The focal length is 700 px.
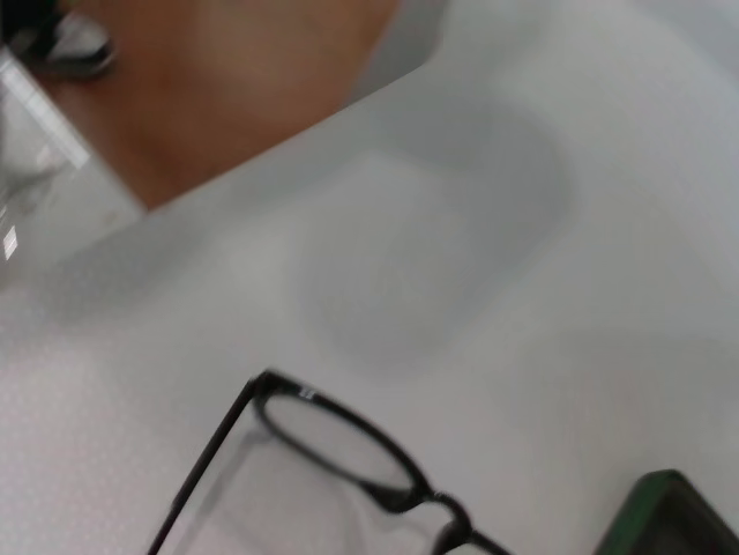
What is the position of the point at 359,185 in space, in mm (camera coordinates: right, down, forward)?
(-9, -47, 353)

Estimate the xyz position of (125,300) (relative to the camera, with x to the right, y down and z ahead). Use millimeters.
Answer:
(-106, 9, 296)

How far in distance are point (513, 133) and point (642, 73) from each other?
11.0 centimetres

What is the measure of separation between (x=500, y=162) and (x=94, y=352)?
22.9 cm

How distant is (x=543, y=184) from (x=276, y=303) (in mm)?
168

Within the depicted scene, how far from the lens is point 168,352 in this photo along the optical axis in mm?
293

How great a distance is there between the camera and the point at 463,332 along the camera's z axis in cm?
33.9

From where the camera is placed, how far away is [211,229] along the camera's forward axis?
320mm

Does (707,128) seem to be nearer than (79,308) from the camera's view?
No

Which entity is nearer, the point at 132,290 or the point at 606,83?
the point at 132,290

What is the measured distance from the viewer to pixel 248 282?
31.5cm

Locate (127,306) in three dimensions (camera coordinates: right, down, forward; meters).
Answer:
(-0.105, 0.012, 0.295)

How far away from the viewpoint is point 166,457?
27.9 cm

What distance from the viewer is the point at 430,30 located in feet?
1.363

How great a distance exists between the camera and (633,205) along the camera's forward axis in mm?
396

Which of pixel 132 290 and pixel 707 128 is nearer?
pixel 132 290

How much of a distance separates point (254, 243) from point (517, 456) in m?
0.156

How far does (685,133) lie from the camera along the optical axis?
42.8cm

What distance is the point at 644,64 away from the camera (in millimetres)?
446

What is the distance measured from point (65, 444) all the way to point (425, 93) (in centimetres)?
25.4

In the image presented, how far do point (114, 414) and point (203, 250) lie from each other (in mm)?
80
